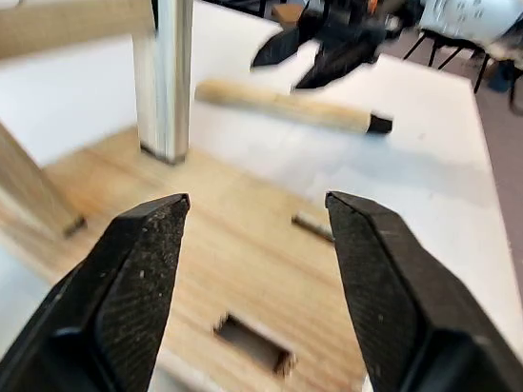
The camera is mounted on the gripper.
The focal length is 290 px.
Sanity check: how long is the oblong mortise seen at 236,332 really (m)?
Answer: 0.040
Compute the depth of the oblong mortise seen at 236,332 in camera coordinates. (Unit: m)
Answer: 0.147
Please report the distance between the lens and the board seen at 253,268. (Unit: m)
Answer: 0.171
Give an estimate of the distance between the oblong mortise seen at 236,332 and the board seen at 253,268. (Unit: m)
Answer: 0.036
